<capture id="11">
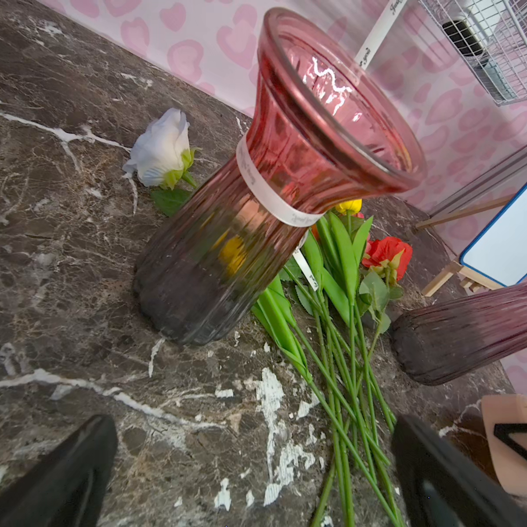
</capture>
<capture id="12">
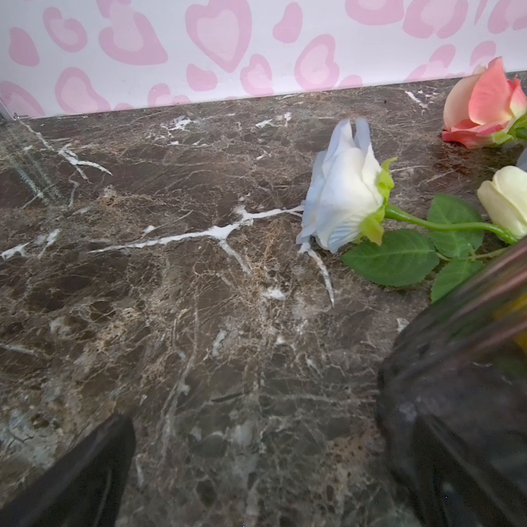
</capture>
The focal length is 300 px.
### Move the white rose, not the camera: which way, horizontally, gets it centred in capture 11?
Right

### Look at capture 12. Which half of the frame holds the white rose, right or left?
Right

